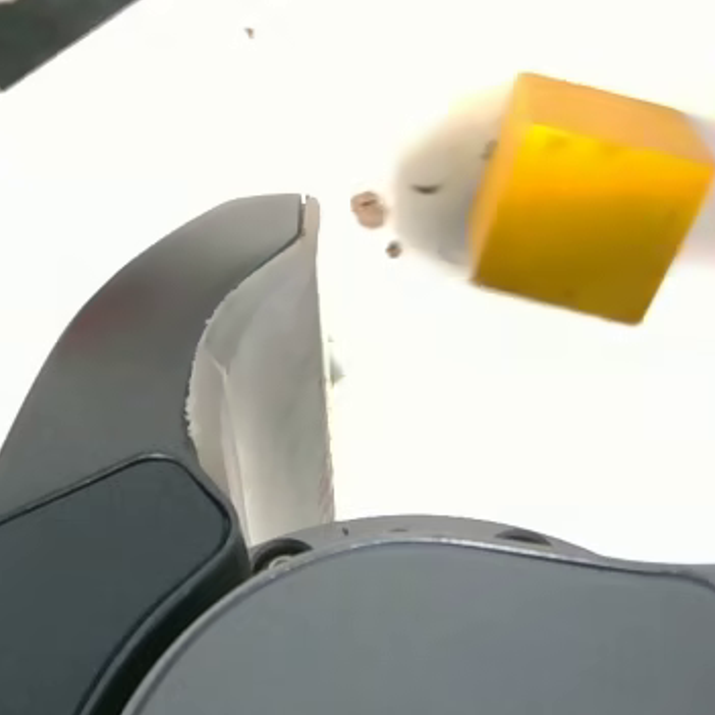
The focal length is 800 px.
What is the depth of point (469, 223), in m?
0.216
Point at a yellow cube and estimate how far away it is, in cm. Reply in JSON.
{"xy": [595, 180], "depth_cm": 16.2}
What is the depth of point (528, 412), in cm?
24.5
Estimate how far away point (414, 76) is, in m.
0.200
